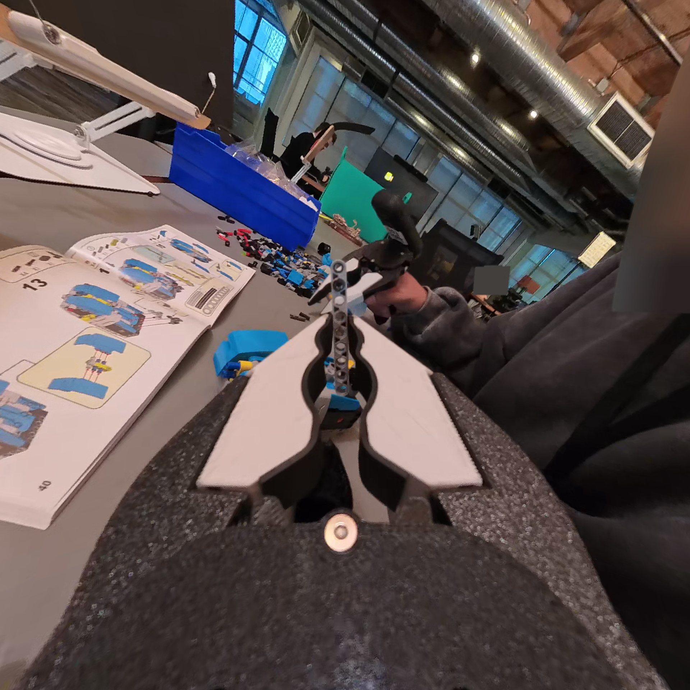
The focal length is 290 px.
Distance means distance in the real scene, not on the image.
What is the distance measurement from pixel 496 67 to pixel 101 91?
444.2cm

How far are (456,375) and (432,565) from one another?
489 millimetres

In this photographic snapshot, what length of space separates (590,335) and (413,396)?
335mm

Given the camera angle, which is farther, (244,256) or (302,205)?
(302,205)

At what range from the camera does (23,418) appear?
14.1 cm

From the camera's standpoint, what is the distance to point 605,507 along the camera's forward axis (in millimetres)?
234

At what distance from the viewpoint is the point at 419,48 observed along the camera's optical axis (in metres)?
4.314

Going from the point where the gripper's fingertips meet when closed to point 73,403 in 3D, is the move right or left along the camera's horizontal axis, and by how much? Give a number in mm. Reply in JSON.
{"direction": "left", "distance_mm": 147}

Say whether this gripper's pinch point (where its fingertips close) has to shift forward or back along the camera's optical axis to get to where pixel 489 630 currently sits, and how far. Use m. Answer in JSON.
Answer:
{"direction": "back", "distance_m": 0.112}

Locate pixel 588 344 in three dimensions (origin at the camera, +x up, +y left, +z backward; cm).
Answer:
(0.0, -26.0, -30.8)

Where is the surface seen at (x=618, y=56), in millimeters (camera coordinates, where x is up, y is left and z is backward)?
(3052, -2892, -3064)

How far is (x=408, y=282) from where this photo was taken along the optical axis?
0.454 metres

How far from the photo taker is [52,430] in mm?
144

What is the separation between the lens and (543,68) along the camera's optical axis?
9.065ft

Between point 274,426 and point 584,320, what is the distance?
38.7cm

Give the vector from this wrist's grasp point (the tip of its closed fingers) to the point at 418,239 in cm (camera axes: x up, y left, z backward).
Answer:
(14.0, -10.7, -27.1)

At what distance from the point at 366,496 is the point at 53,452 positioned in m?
0.191

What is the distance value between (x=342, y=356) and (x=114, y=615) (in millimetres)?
118

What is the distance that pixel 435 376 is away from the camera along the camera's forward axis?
94 mm

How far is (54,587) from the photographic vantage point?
11.0 cm

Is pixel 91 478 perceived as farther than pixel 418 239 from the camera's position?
No

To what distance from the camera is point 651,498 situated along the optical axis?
8.28 inches

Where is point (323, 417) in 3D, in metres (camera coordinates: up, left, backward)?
(-0.055, 0.016, -0.219)

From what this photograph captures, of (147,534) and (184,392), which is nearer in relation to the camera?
(147,534)

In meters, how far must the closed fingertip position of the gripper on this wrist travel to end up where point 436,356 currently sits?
0.375

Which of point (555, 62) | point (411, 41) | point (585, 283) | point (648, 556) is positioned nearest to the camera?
point (648, 556)

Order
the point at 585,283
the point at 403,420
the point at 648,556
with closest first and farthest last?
the point at 403,420 → the point at 648,556 → the point at 585,283
